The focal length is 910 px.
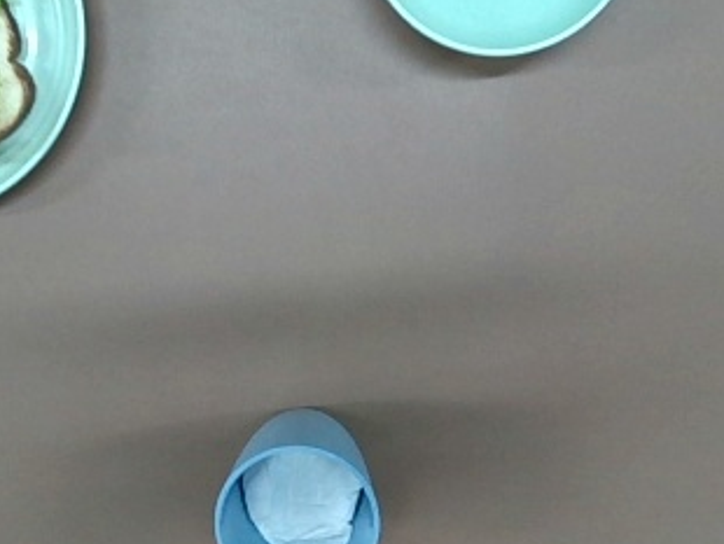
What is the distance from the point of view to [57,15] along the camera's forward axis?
0.478 meters

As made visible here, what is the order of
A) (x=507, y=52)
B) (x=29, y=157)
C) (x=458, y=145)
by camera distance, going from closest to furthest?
1. (x=507, y=52)
2. (x=29, y=157)
3. (x=458, y=145)

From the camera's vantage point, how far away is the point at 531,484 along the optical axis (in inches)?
21.16

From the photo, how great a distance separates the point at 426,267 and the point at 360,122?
0.089 m

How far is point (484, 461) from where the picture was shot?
534mm

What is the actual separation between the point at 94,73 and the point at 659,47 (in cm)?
30.9

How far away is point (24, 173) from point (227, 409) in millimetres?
174

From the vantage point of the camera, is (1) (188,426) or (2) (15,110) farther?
(1) (188,426)

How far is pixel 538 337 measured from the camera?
20.65 inches

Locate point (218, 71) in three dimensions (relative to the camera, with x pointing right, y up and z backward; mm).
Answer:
(-79, 110, -495)

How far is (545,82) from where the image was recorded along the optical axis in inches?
19.83

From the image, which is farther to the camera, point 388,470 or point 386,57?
point 388,470

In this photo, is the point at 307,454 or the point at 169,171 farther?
the point at 169,171

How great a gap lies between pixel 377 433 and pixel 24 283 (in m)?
0.220

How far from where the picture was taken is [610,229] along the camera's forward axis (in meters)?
0.517

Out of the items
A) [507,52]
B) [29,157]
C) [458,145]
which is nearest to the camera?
[507,52]

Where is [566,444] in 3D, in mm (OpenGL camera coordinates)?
(120, -102, -535)

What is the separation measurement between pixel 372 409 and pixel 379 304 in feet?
0.204

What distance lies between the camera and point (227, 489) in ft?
1.408

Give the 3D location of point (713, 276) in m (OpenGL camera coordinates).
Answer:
(0.200, -0.003, -0.523)

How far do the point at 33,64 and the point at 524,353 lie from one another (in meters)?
0.317

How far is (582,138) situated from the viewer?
509 mm

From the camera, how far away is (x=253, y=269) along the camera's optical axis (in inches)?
20.14
